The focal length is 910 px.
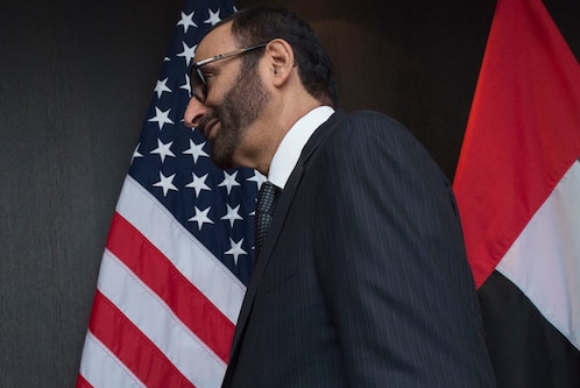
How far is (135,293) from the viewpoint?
103 inches

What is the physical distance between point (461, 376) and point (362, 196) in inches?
10.7

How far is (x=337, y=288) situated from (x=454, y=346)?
0.17 m

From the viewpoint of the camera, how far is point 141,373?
2.54 m

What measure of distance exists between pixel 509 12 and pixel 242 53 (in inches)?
58.4

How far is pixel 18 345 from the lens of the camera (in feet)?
8.76

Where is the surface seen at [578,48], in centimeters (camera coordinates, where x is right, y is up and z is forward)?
(107, 54, 367)

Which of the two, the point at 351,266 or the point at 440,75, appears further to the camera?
the point at 440,75

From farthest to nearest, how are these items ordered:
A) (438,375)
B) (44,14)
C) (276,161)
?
(44,14), (276,161), (438,375)

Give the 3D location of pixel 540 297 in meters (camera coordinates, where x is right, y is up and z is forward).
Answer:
(0.69, -0.29, 2.66)

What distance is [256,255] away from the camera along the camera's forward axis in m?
1.64

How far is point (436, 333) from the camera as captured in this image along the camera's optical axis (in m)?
1.18

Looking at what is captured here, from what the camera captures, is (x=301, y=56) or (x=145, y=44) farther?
(x=145, y=44)

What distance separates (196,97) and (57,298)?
1069 millimetres

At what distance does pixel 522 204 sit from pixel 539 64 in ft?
1.73

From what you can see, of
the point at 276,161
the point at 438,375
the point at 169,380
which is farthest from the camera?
the point at 169,380

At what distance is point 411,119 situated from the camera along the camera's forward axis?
3341 mm

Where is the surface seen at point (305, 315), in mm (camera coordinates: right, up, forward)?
(22, -177, 1334)

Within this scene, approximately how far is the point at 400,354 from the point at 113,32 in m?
2.21

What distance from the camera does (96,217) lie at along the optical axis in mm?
2872

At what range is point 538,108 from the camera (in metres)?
2.97

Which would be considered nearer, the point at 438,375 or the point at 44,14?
the point at 438,375

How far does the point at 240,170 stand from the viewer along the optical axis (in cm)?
275
